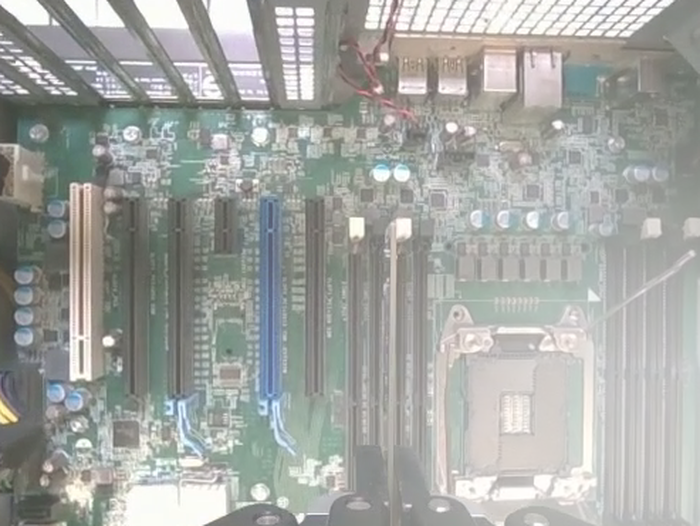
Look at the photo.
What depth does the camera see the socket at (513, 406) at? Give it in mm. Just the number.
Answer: 264
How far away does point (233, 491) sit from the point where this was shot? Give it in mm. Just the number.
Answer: 255
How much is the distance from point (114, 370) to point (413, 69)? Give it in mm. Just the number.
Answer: 192
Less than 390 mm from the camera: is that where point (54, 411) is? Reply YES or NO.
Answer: YES
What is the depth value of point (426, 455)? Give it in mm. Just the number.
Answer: 260
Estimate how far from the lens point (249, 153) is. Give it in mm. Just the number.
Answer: 262
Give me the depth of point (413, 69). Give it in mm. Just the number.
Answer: 252
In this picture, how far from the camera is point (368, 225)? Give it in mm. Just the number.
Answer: 260
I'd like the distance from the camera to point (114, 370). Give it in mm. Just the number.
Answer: 253
